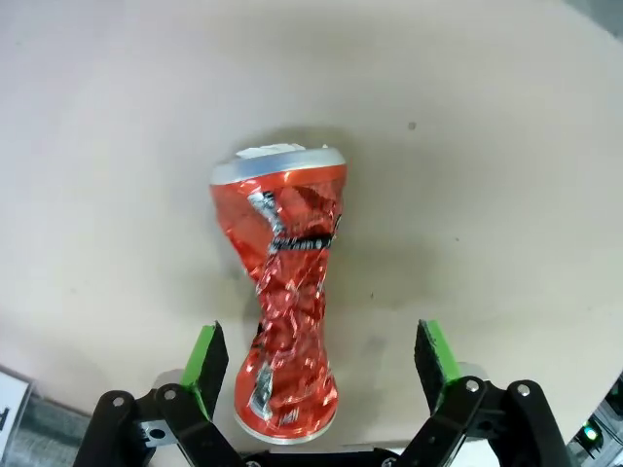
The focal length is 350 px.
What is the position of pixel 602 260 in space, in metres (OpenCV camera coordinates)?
(0.196, 0.013, 0.181)

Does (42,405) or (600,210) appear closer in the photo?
(600,210)

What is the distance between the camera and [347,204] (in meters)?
0.160

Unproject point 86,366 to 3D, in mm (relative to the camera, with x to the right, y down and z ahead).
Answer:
(-152, 84, 192)

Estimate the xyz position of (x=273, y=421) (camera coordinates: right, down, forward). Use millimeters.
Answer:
(-17, 78, 137)

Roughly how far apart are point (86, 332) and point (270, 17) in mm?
201

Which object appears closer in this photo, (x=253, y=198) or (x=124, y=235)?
(x=253, y=198)

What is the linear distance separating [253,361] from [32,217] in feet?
0.482

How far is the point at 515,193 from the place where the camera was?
16.1cm

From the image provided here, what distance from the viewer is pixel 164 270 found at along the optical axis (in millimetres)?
168

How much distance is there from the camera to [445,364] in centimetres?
10.6

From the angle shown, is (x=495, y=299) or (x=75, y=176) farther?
(x=495, y=299)

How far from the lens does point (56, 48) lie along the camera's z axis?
122 mm

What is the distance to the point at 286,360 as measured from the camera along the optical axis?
5.26 inches

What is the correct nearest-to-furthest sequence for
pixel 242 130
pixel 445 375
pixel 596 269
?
pixel 445 375
pixel 242 130
pixel 596 269

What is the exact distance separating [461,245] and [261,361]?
113 millimetres

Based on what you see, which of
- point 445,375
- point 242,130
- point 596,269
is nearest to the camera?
point 445,375

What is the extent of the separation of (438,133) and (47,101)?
19.3cm

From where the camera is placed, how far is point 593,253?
0.178 meters

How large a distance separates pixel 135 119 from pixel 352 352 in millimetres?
165

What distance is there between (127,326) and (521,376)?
265 mm

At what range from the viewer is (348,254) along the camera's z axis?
16.9 cm

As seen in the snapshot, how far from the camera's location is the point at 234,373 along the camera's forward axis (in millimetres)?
196
